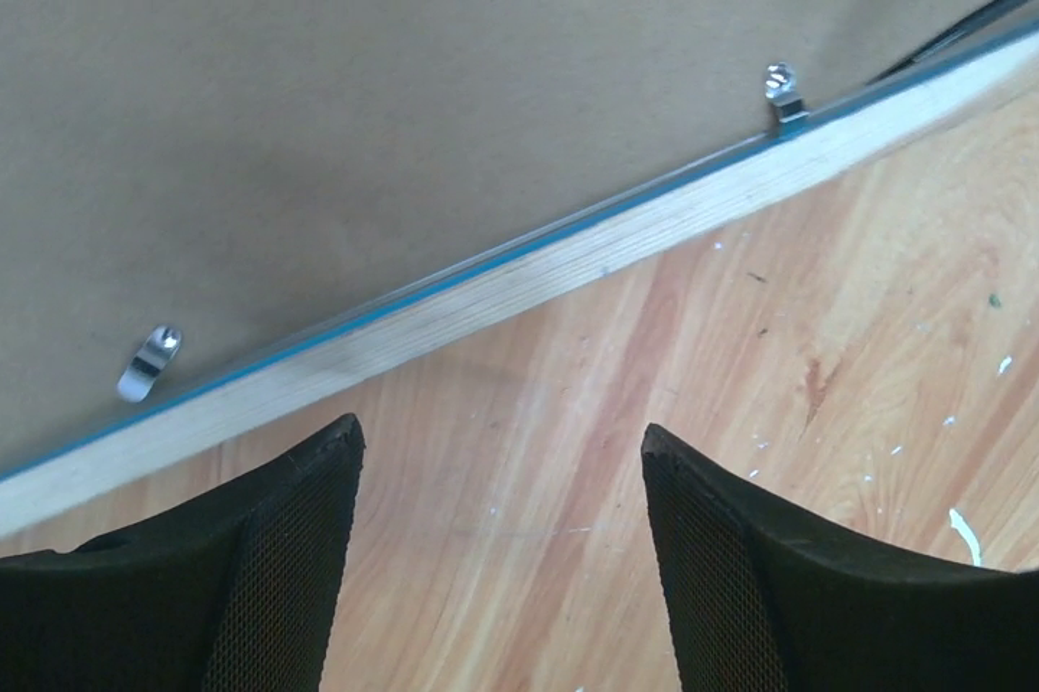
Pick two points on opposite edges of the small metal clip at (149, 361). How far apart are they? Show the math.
Real size ≈ 2.4 cm
Endpoints: (124, 398), (173, 328)
Size in pixels = √((173 - 124)² + (398 - 328)²) = 85 px
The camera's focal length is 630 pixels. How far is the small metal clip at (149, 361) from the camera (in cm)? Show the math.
Distance from the camera = focal length · real size / size in pixels = 630 · 2.4 / 85 = 17.8 cm
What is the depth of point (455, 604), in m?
0.217
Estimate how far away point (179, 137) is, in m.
0.158
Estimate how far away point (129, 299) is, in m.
0.169
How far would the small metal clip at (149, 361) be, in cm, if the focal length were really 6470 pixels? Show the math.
Distance from the camera = focal length · real size / size in pixels = 6470 · 2.4 / 85 = 182.7 cm
